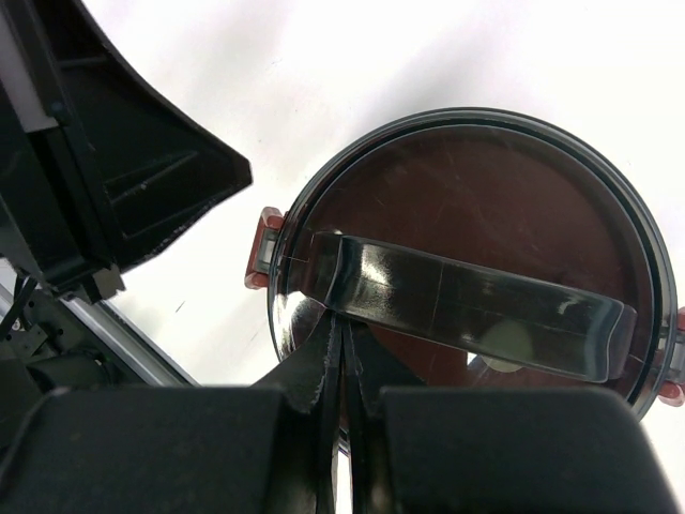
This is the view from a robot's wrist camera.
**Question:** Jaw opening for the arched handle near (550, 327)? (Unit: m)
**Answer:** Roughly 0.022 m

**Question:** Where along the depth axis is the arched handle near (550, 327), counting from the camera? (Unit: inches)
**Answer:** Roughly 4.2 in

